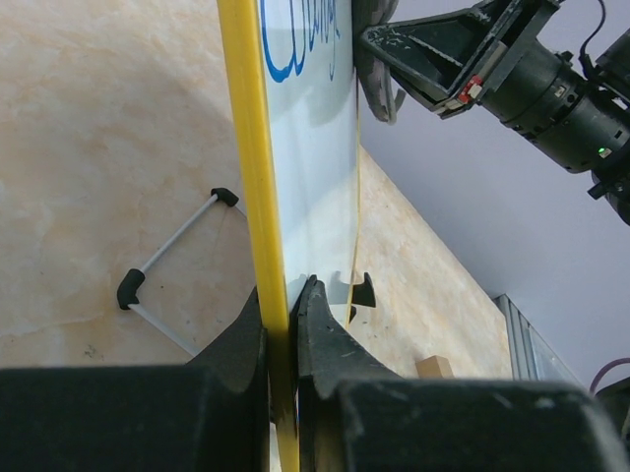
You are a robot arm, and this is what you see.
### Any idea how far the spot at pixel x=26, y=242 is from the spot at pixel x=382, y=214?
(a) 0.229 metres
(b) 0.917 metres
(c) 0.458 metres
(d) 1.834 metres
c

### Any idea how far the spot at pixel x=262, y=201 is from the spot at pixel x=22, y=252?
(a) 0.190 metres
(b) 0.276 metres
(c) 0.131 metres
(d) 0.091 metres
a

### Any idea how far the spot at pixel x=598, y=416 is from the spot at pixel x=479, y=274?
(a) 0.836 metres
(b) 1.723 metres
a

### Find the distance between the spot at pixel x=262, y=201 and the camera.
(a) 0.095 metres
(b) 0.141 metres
a

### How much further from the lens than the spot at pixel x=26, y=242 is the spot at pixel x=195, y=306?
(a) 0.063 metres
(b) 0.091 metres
a

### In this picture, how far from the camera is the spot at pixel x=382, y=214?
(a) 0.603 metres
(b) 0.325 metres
a

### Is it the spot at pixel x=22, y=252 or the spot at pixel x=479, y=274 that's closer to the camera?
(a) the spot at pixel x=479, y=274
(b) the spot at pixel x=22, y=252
b

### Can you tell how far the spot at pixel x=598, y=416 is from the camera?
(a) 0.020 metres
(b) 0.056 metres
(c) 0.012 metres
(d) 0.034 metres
d

